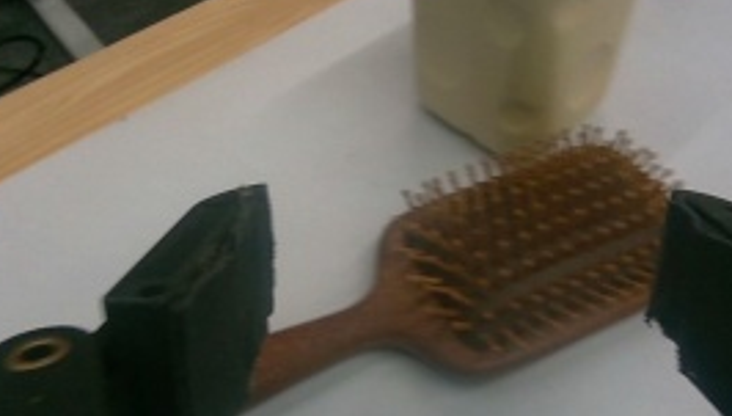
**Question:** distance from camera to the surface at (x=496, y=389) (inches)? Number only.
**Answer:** 8.8

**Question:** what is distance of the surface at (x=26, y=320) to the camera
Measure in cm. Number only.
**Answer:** 26.0

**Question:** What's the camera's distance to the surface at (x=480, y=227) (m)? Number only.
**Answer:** 0.229

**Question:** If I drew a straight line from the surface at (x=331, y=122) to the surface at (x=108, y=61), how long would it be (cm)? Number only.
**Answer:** 17.5

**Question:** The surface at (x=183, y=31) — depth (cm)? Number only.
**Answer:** 41.5

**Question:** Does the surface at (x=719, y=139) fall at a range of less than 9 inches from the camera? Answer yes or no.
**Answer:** no

